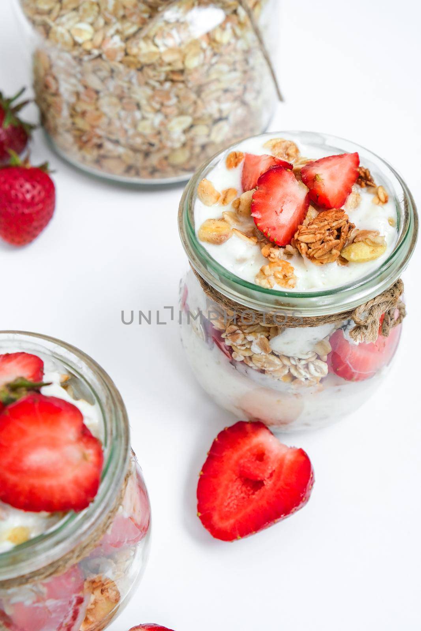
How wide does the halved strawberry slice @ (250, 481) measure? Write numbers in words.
three centimetres

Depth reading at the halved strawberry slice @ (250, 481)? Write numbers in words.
thirty-five centimetres

